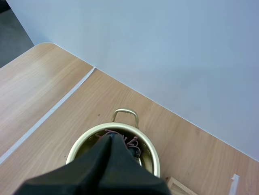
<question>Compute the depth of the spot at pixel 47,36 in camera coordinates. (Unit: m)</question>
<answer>About 0.511 m.</answer>
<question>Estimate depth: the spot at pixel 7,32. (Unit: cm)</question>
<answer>About 162.3 cm.</answer>
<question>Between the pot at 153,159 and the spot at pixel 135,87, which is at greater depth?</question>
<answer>The spot at pixel 135,87.</answer>
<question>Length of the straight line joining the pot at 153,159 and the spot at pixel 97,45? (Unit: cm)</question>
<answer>About 29.7 cm.</answer>
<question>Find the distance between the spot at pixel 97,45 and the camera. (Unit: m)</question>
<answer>About 0.395 m.</answer>
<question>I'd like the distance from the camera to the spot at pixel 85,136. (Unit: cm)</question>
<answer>About 29.7 cm.</answer>
